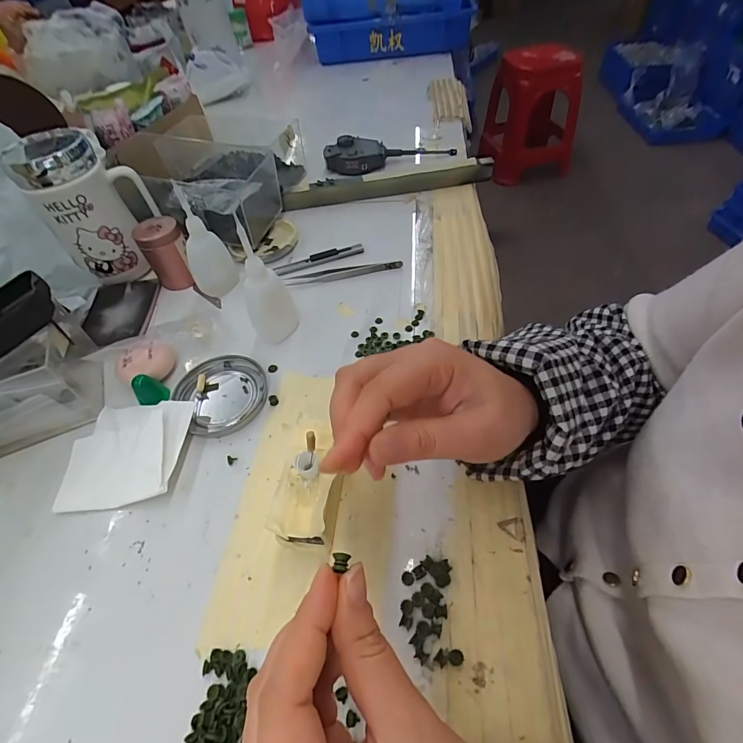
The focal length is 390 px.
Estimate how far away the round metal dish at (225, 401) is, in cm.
34.0
